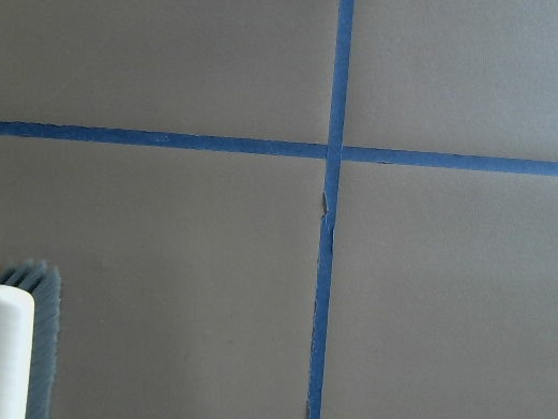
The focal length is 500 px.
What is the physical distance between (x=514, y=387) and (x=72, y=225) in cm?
33.6

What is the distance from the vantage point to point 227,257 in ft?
1.130

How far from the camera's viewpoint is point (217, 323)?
0.346 m

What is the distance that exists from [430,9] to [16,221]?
0.319m

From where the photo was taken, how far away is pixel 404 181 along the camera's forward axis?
351mm

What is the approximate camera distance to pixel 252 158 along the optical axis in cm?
34.2

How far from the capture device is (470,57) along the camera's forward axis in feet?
1.149

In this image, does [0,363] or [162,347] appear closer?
[0,363]

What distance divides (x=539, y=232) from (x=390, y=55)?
6.54 inches

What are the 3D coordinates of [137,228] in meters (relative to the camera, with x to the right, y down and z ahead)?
(-0.097, 0.013, 0.339)

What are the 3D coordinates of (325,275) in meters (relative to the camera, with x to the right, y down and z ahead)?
(0.032, 0.047, 0.350)

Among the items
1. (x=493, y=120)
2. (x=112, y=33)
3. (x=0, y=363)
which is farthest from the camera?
(x=493, y=120)

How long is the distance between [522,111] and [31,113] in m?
0.340

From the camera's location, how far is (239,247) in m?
0.345

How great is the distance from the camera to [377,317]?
0.354 metres

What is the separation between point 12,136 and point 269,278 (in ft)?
0.652

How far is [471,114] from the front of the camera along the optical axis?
0.352 m

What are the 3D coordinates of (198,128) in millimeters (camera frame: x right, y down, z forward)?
(-55, -56, 338)

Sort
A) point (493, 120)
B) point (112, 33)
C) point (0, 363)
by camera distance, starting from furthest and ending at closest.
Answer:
1. point (493, 120)
2. point (112, 33)
3. point (0, 363)

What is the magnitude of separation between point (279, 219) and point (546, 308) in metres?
0.206

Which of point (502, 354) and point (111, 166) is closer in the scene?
point (111, 166)

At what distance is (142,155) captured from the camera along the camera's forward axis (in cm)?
33.6

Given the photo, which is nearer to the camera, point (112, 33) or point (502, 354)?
point (112, 33)
